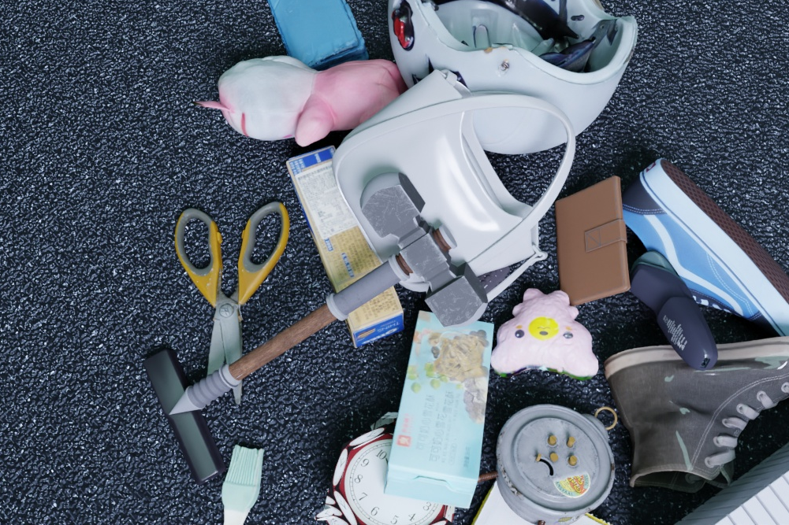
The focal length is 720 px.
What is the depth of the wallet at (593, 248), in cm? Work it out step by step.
Endpoints: (587, 187), (596, 300)
Actual size ≈ 11.4 cm
Size in pixels = √((596 − 587)² + (300 − 187)²) = 113 px
Depth = focal length × actual size / size in pixels = 720 × 11.4 / 113 = 72.6 cm
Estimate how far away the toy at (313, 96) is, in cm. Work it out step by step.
Endpoints: (196, 101), (383, 107)
Actual size ≈ 20.1 cm
Size in pixels = √((383 − 196)² + (107 − 101)²) = 187 px
Depth = focal length × actual size / size in pixels = 720 × 20.1 / 187 = 77.4 cm
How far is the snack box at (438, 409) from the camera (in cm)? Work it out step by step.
Endpoints: (472, 322), (437, 503)
Actual size ≈ 16.5 cm
Size in pixels = √((472 − 437)² + (503 − 322)²) = 184 px
Depth = focal length × actual size / size in pixels = 720 × 16.5 / 184 = 64.6 cm
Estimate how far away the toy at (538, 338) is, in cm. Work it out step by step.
Endpoints: (490, 362), (598, 362)
Actual size ≈ 10.5 cm
Size in pixels = 598 − 490 = 108 px
Depth = focal length × actual size / size in pixels = 720 × 10.5 / 108 = 70.0 cm
